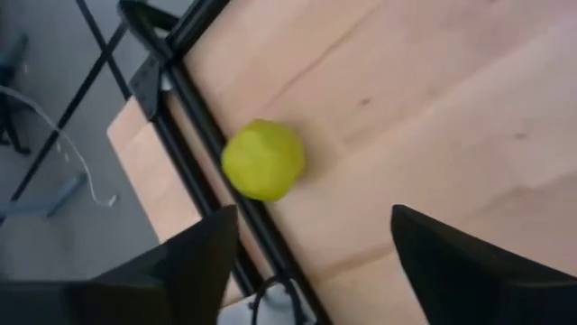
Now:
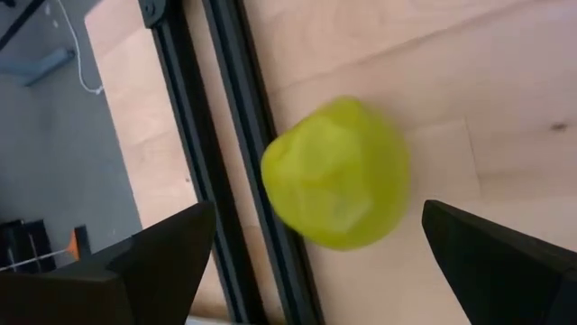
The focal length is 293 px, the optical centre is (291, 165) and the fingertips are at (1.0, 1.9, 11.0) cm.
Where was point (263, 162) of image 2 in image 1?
[223, 162]
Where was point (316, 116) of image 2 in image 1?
[240, 131]
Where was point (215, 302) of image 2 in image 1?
[235, 295]
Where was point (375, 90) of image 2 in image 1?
[280, 114]
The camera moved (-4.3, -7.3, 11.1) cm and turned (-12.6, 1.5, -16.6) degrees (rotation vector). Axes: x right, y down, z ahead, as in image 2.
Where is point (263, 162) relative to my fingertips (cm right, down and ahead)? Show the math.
Match in image 1: (223, 162)
Lens distortion: small
Without the rotation = (223, 162) rotated by (12.6, -1.5, 16.6) degrees = (226, 75)
Shift in y = 75 - 162 = -87 px
Pixels from centre = 75 - 165 = -90 px
Depth = (focal length * move down - pixels from centre * move ahead) / shift = (293 * (-7.3) - (-90) * 11.1) / (-87) = (-2138.9 - (-999)) / (-87) = -1139.9 / (-87) = 13.1 cm
Right of the camera = (x - centre x) * depth / focal length = (263 - 291) * 13.1 / 293 = -1.3 cm
Down from the camera = (y - centre y) * depth / focal length = (162 - 165) * 13.1 / 293 = -0.1 cm
Offset = (right, down, depth) - fingertips = (-1.3, -0.1, 13.1) - (1.0, 1.9, 11.0) = (-2.3, -2.0, 2.1) cm
Between the fingers? no
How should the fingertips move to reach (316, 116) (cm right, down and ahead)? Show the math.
Match in image 1: (240, 131)
Lens distortion: small
Without the rotation = (240, 131) rotated by (12.6, -1.5, 16.6) degrees = (251, 48)
Shift in y = 48 - 116 = -68 px
Pixels from centre = 48 - 165 = -117 px
Depth = (focal length * move down - pixels from centre * move ahead) / shift = (293 * (-7.3) - (-117) * 11.1) / (-68) = (-2138.9 - (-1298.7)) / (-68) = -840.2 / (-68) = 12.4 cm
Right of the camera = (x - centre x) * depth / focal length = (316 - 291) * 12.4 / 293 = 1.1 cm
Down from the camera = (y - centre y) * depth / focal length = (116 - 165) * 12.4 / 293 = -2.1 cm
Offset = (right, down, depth) - fingertips = (1.1, -2.1, 12.4) - (1.0, 1.9, 11.0) = (0.1, -4.0, 1.4) cm
Between the fingers? no
